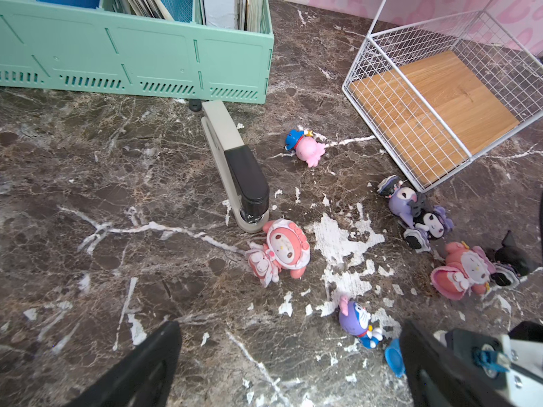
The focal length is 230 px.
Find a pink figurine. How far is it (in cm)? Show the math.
Location: (284, 252)
Endpoints: (247, 259), (308, 243)
Size in the image = √((308 − 247)² + (259 − 243)²) = 63 px
True size ≈ 5.9 cm
Distance from the camera = focal length × true size / size in the image = 230 × 5.9 / 63 = 21.5 cm
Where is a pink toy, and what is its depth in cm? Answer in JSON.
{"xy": [467, 270], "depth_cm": 25.7}
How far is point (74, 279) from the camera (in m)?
0.204
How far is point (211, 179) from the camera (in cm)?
26.6
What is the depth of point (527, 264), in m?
0.281
